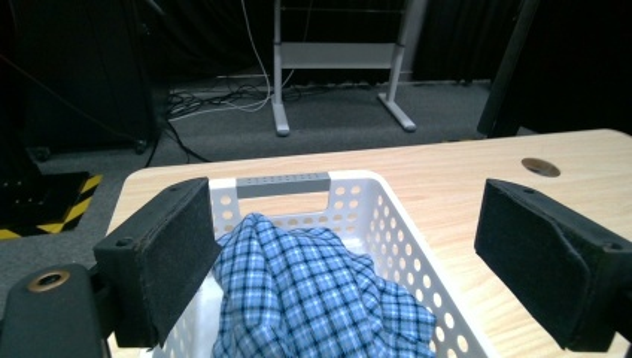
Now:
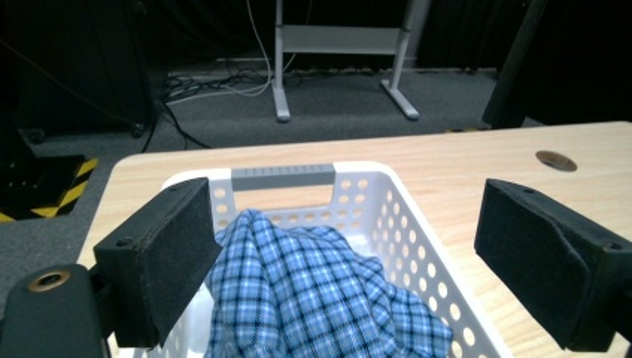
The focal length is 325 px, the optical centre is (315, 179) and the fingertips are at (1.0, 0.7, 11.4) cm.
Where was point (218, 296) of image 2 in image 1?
[227, 286]
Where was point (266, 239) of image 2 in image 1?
[268, 237]
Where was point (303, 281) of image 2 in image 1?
[301, 272]
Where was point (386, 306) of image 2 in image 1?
[375, 294]
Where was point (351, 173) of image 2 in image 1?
[344, 181]
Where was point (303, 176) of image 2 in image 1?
[301, 184]
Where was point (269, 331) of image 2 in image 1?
[272, 314]
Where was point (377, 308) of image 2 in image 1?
[367, 295]
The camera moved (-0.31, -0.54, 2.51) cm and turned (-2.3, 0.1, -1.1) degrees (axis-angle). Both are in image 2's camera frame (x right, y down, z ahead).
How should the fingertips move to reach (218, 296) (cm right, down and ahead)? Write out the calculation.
In image 1: (227, 286)
Lens distortion: small
With the camera's turn undone = (227, 286) rotated by (2.3, -0.1, 1.1) degrees = (226, 270)
Parallax in y = 270 - 296 = -26 px
Pixels from centre = 270 - 179 = 91 px
Depth = (focal length * move down - pixels from centre * move ahead) / parallax = (325 * (-0.54) - 91 * 2.51) / (-26) = (-175.5 - 228.41) / (-26) = -403.91 / (-26) = 15.5 cm
Right of the camera = (x - centre x) * depth / focal length = (218 - 315) * 15.5 / 325 = -4.6 cm
Down from the camera = (y - centre y) * depth / focal length = (296 - 179) * 15.5 / 325 = 5.6 cm
From the fingertips = (right, down, depth) - fingertips = (-4.6, 5.6, 15.5) - (1.0, 0.7, 11.4) = (-5.6, 4.9, 4.1) cm
Is that point where the fingertips would close? no
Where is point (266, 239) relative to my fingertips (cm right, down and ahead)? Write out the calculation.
In image 1: (268, 237)
Lens distortion: small
With the camera's turn undone = (268, 237) rotated by (2.3, -0.1, 1.1) degrees = (267, 223)
Parallax in y = 223 - 239 = -16 px
Pixels from centre = 223 - 179 = 44 px
Depth = (focal length * move down - pixels from centre * move ahead) / parallax = (325 * (-0.54) - 44 * 2.51) / (-16) = (-175.5 - 110.44) / (-16) = -285.94 / (-16) = 17.9 cm
Right of the camera = (x - centre x) * depth / focal length = (266 - 315) * 17.9 / 325 = -2.7 cm
Down from the camera = (y - centre y) * depth / focal length = (239 - 179) * 17.9 / 325 = 3.3 cm
From the fingertips = (right, down, depth) - fingertips = (-2.7, 3.3, 17.9) - (1.0, 0.7, 11.4) = (-3.7, 2.6, 6.5) cm
Is that point where the fingertips would close? no
